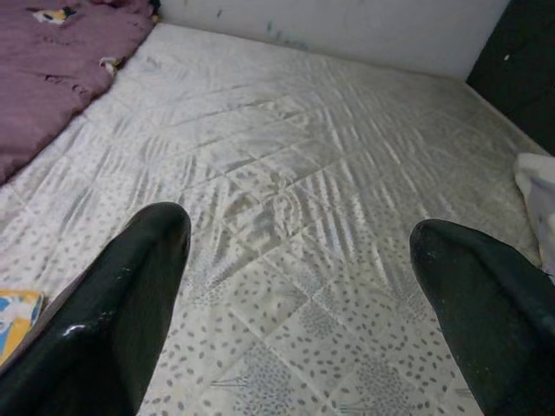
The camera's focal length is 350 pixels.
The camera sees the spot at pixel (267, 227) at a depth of 0.585 m.
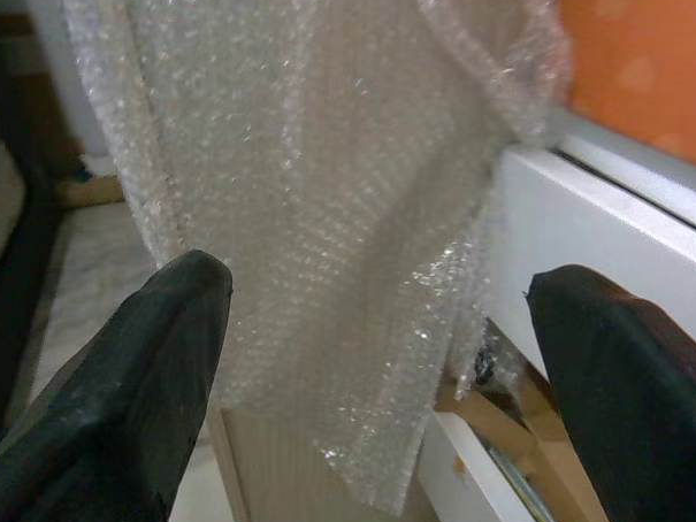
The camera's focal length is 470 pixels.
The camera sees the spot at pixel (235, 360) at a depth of 0.344 m.
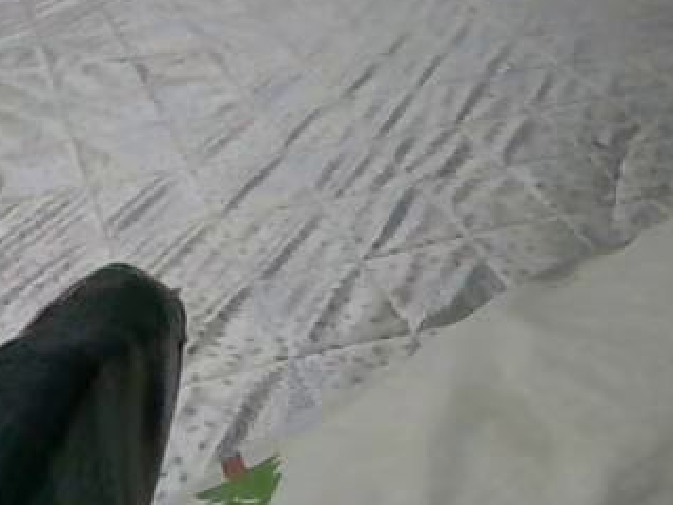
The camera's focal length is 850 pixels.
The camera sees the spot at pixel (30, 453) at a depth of 0.065 m.
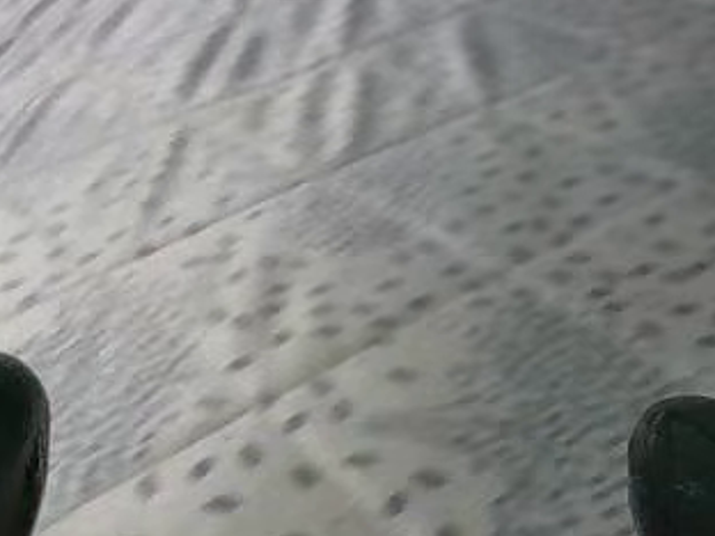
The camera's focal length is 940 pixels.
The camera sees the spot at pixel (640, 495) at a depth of 0.102 m.
